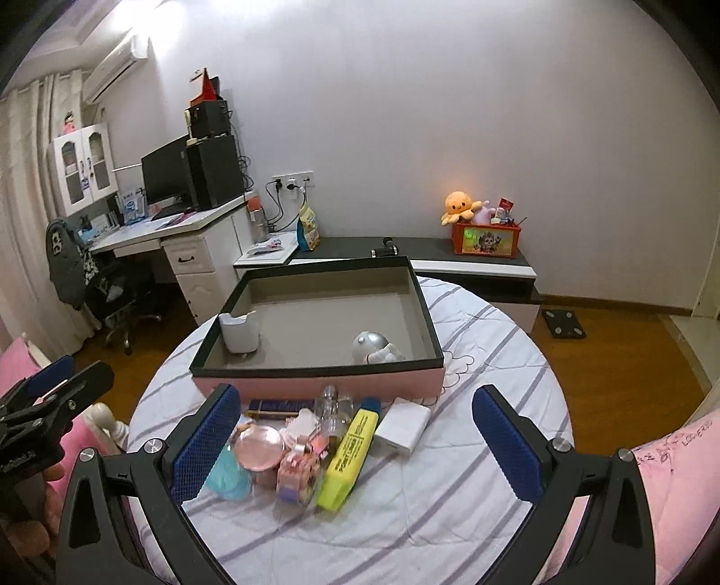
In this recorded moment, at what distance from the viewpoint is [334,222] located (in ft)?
4.94

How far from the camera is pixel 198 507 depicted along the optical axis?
18.6cm

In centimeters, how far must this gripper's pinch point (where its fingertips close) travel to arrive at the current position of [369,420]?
13.3

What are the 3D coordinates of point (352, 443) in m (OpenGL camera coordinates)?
(-0.002, -0.119, -0.227)

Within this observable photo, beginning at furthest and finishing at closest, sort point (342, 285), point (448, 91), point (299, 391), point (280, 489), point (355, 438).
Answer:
point (448, 91)
point (342, 285)
point (299, 391)
point (355, 438)
point (280, 489)

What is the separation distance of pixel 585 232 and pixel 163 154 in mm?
2606

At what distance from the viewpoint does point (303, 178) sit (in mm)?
1383

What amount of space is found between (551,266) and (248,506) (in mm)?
1792

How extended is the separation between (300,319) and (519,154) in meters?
1.39

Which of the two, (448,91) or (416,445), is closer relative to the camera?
(416,445)

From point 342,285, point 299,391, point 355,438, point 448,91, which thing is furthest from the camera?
point 448,91

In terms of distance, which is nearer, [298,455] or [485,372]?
[298,455]

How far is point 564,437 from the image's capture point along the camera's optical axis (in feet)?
0.69

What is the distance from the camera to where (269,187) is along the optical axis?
1433mm

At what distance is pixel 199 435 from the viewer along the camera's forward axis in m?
0.07

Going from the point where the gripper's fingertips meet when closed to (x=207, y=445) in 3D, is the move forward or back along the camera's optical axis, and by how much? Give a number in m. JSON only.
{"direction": "back", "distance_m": 0.053}

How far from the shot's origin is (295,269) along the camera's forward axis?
45.9cm

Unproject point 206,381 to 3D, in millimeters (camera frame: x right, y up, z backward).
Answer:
(-170, -84, -279)

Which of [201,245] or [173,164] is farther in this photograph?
[173,164]

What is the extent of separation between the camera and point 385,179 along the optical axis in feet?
4.32

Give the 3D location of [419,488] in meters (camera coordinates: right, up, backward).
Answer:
(0.057, -0.160, -0.204)

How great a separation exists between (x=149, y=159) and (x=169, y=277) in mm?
1059

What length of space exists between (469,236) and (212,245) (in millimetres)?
1201

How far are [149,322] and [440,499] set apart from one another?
225.8 centimetres

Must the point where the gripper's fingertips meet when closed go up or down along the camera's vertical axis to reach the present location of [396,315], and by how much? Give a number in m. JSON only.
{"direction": "up", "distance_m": 0.027}

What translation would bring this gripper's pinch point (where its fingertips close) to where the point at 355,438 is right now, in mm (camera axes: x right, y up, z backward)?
(-1, -80, -101)

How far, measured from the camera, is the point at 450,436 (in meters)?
0.24
